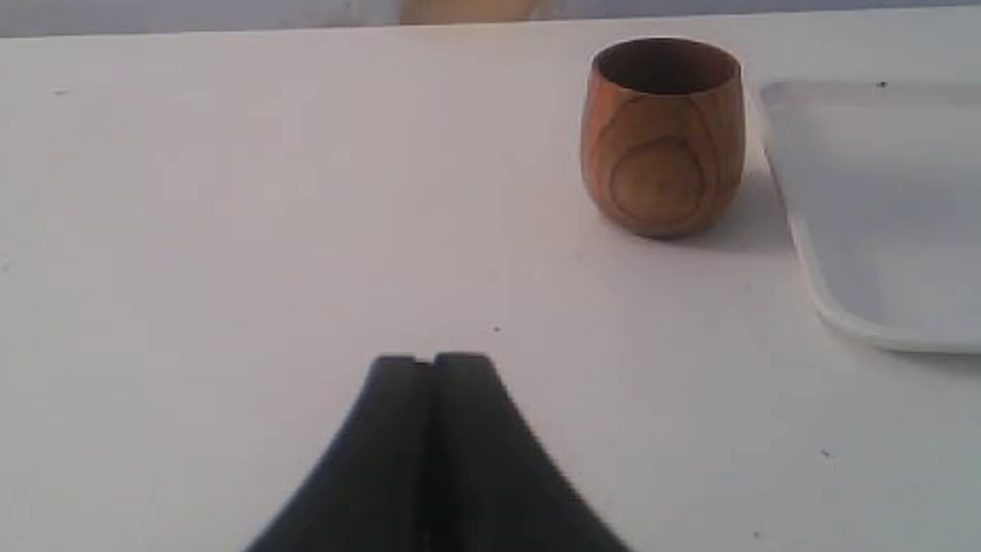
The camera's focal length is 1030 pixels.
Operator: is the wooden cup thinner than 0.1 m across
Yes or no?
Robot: Yes.
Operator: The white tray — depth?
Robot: 0.496 m.
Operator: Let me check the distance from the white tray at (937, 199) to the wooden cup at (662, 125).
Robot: 0.152 m.
